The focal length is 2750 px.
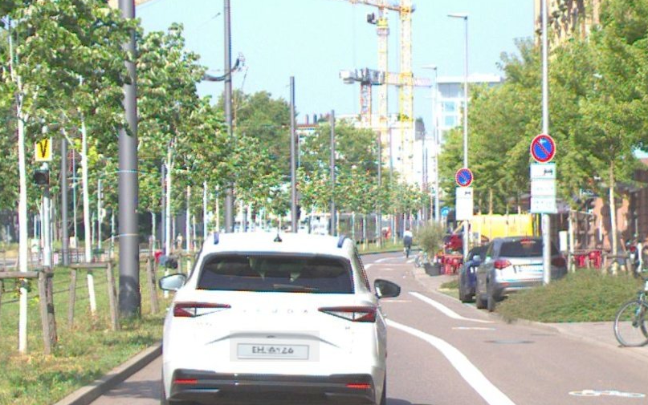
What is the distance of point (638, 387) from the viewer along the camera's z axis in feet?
94.6

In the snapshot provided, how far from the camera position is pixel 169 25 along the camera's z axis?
51.8 metres

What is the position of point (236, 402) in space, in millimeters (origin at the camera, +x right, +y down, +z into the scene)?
(-680, 1539, 21278)

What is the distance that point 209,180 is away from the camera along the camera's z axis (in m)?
70.9

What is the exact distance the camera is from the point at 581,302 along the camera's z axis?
167ft

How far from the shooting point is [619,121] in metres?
61.1

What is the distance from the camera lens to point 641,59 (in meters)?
52.3

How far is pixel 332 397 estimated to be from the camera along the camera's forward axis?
2117cm

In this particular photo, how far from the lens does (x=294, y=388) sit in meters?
21.1

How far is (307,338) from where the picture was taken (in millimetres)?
21170
